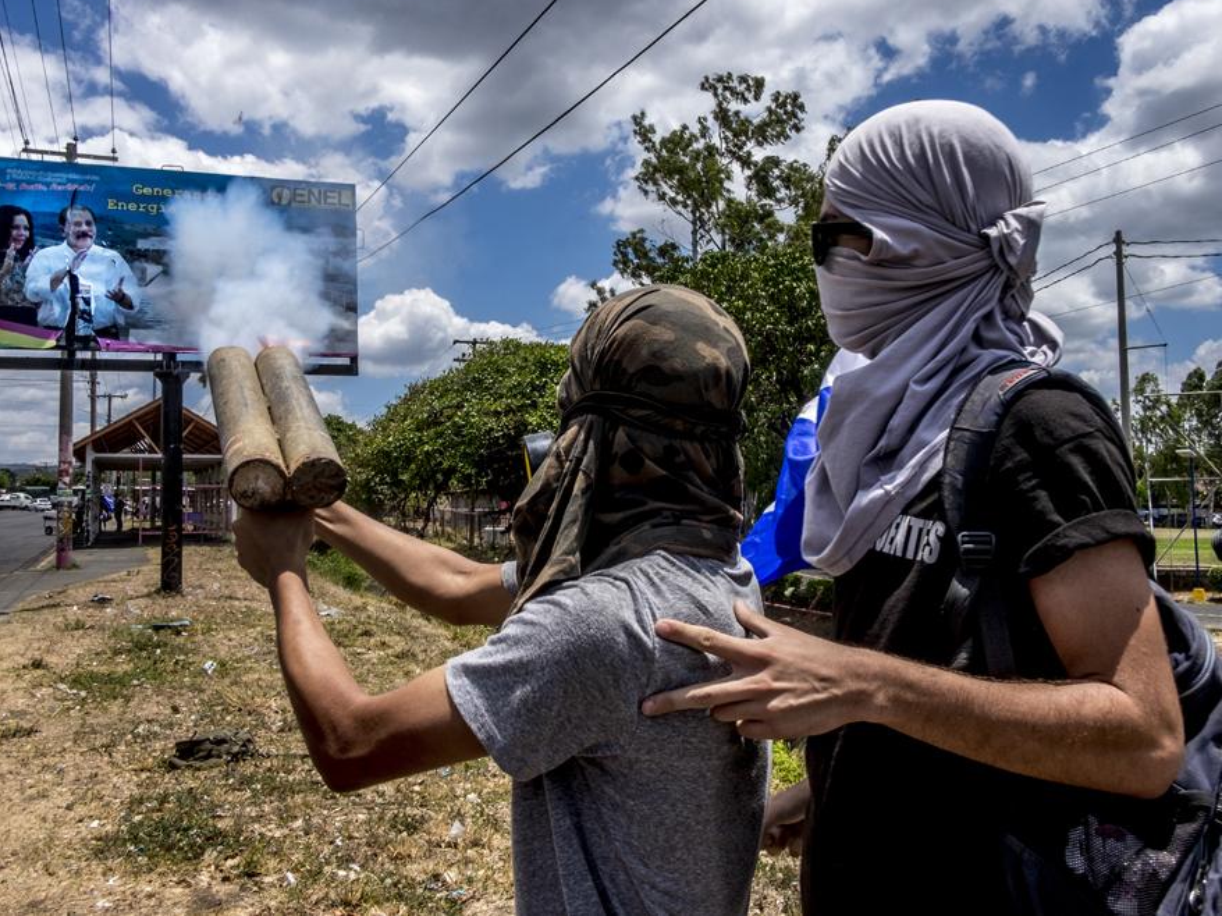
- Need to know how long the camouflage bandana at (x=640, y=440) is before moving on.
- About 0.38 metres.
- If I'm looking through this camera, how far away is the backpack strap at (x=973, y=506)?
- About 1.21 metres.
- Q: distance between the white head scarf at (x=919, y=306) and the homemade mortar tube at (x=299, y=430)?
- About 0.82 metres.
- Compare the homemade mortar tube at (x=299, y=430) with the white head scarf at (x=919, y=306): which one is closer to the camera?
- The white head scarf.
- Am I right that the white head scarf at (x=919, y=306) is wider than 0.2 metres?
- Yes.
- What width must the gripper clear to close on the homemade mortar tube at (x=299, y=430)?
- About 0.07 metres.
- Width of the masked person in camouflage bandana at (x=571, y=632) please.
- About 0.49 metres.
